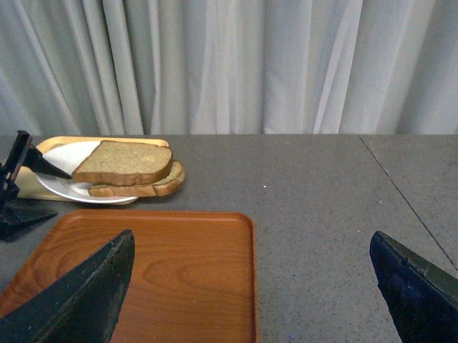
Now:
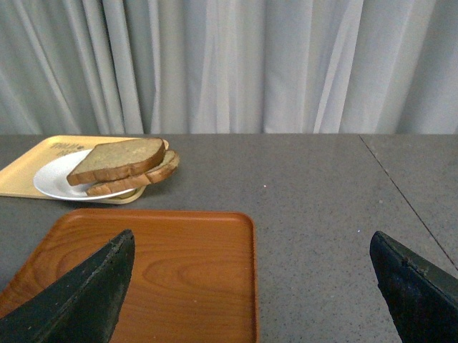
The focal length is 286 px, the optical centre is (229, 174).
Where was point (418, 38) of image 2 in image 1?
[417, 38]
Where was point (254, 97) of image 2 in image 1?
[254, 98]
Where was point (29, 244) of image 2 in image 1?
[30, 244]
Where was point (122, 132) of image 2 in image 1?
[122, 133]
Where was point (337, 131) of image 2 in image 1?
[337, 132]
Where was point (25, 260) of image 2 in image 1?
[25, 260]
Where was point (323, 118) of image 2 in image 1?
[323, 118]
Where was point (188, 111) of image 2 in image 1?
[188, 112]
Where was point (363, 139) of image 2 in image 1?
[363, 140]
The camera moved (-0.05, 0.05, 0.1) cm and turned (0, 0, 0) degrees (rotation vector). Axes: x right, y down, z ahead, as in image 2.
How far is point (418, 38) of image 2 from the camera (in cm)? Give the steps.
Same point in image 1: (417, 38)
Lens distortion: small
Without the rotation = (417, 38) rotated by (0, 0, 0) degrees = (417, 38)
Parallax in x = 417 - 418 = -1 px, too small to triangulate
Depth ~ 58.1 cm
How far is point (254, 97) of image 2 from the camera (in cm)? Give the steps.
Same point in image 1: (254, 98)
Lens distortion: small
Without the rotation = (254, 98) rotated by (0, 0, 0) degrees = (254, 98)
Parallax in y = 98 - 97 = 1 px, too small to triangulate
Depth ~ 66.6 cm
